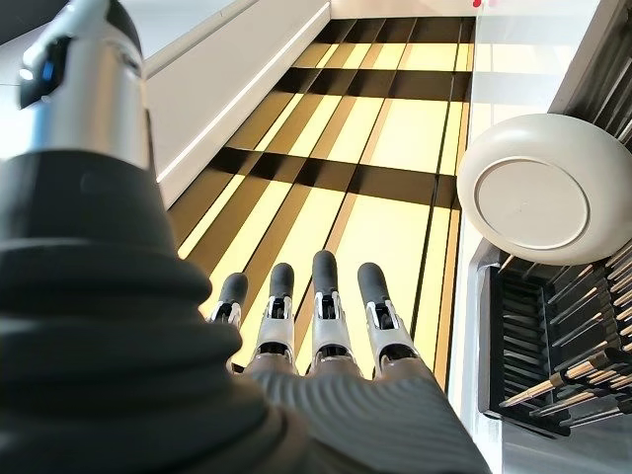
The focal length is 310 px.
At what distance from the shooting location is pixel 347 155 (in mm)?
964

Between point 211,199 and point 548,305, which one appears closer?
point 548,305

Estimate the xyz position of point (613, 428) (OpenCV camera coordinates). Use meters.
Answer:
(0.334, 0.215, 0.322)

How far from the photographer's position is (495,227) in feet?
1.274

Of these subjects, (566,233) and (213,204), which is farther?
(213,204)

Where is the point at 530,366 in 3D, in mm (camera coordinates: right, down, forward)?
(278, 170, 369)

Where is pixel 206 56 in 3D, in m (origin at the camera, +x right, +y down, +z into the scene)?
(-0.255, -0.483, 0.915)

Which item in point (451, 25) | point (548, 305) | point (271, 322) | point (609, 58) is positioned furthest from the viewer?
point (451, 25)

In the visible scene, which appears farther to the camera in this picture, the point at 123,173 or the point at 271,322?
the point at 271,322

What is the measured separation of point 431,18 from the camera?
59.76 inches

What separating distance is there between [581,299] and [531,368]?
0.319 ft

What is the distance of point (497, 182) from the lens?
1.180 feet

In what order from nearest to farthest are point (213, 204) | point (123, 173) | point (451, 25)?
point (123, 173)
point (213, 204)
point (451, 25)

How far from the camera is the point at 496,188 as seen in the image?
1.194 feet

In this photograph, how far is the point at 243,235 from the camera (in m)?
0.875

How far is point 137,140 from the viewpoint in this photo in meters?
0.062

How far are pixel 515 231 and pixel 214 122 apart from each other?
879 millimetres

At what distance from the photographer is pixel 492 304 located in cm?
43.2

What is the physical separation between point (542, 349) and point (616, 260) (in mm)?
130

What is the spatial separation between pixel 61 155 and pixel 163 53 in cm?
88.5

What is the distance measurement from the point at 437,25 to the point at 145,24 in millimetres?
1281

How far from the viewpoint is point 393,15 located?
1.549 metres

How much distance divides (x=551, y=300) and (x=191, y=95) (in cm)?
91.5
